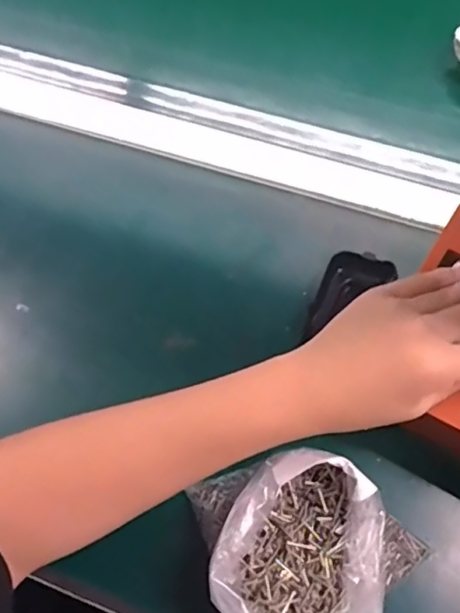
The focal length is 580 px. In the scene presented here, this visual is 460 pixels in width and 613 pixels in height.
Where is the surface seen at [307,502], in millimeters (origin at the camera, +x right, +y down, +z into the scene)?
(47, 121, 348)

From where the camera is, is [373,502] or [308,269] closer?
[373,502]

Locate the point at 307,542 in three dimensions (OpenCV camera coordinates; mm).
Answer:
(47, 143, 341)

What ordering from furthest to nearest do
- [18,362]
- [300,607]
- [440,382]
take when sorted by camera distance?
[18,362] > [300,607] > [440,382]

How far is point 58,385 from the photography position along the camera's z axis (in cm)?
45.1

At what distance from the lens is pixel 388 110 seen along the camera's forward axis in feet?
3.43

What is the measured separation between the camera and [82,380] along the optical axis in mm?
452

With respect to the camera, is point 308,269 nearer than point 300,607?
No

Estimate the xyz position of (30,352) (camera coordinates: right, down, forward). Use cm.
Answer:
(-15.4, 3.7, 45.8)

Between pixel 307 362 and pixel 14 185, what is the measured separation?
344mm

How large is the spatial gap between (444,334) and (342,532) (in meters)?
0.13

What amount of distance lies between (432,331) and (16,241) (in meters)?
0.34

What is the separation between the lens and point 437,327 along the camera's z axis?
0.30 m

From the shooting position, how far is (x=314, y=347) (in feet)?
1.06

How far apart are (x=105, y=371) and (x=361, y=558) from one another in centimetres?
23.9

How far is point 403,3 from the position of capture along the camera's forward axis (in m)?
0.92

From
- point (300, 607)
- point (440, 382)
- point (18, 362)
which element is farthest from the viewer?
point (18, 362)

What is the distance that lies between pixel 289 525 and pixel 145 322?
0.663 feet

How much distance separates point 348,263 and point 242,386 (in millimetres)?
160

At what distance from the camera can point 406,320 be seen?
0.977ft

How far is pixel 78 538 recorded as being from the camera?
32.7 cm

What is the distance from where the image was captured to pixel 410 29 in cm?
92.7

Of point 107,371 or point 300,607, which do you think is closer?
point 300,607
